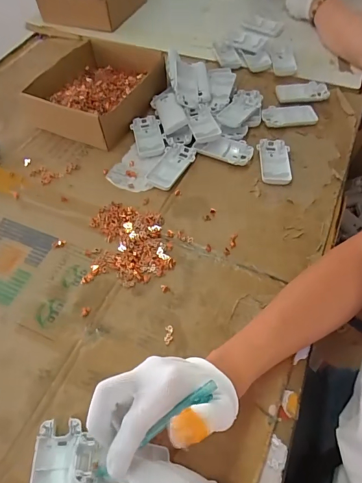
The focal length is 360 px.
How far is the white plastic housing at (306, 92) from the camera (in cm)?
68.6
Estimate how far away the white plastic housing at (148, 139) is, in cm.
63.2
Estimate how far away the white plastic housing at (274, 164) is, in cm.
58.0
